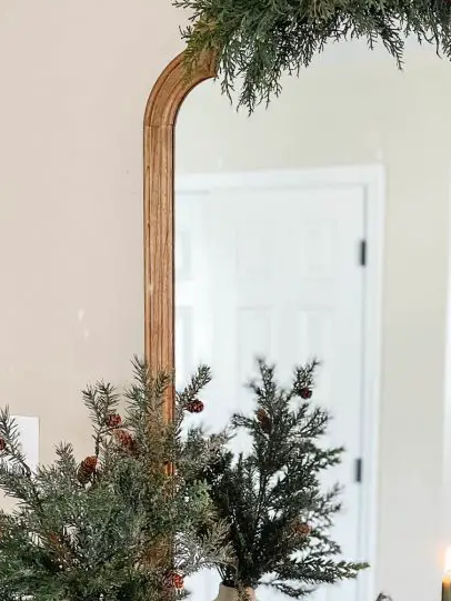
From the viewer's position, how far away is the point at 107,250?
5.04ft

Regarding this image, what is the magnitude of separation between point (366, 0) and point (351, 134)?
0.17 meters

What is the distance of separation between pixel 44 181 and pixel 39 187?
2cm

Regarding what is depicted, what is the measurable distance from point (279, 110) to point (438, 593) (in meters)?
0.70

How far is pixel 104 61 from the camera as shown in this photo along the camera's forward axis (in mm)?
1546

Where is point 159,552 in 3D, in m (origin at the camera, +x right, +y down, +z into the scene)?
(-0.09, 0.33, 1.20)

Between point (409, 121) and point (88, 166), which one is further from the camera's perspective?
point (88, 166)

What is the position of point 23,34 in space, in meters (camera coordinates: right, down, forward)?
(-0.33, -0.43, 1.64)

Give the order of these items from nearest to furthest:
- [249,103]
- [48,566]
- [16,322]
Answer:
[48,566] < [249,103] < [16,322]

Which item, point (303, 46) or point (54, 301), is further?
point (54, 301)

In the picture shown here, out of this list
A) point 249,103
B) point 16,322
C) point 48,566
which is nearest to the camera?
point 48,566

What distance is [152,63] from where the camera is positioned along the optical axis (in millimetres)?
1492

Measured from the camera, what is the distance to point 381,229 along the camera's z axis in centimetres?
128

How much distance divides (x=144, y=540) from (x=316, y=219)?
1.65 ft

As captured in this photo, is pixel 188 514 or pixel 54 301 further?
pixel 54 301

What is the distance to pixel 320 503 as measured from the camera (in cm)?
131

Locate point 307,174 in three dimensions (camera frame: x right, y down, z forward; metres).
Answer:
(0.12, -0.17, 1.34)

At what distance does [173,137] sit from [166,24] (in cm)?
17

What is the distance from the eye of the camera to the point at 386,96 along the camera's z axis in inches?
50.3

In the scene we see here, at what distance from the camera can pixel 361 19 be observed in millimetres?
1255

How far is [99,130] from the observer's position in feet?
5.08

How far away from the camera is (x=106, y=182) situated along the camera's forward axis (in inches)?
60.6

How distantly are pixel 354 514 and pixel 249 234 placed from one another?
0.43 metres
